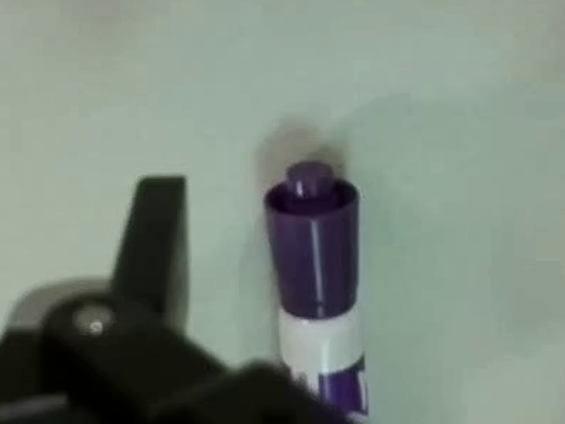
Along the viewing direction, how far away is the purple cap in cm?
approximately 20.1 cm

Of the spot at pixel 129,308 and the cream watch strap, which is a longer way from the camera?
no cream watch strap in this image

